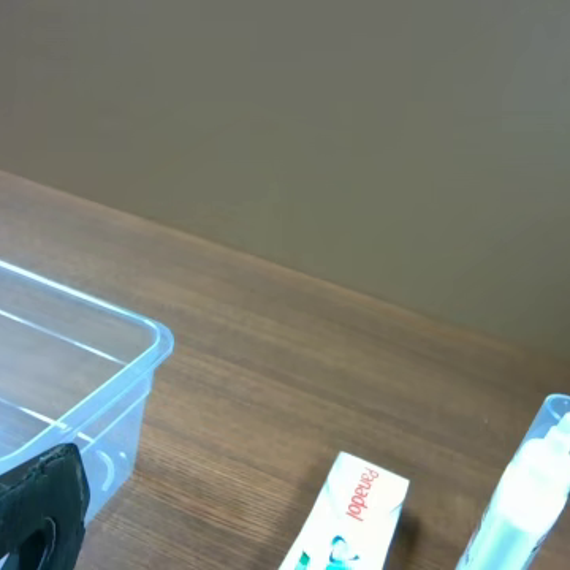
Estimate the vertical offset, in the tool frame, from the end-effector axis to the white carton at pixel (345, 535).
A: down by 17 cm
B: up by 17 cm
A
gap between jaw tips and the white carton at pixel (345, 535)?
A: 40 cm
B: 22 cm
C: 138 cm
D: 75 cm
B
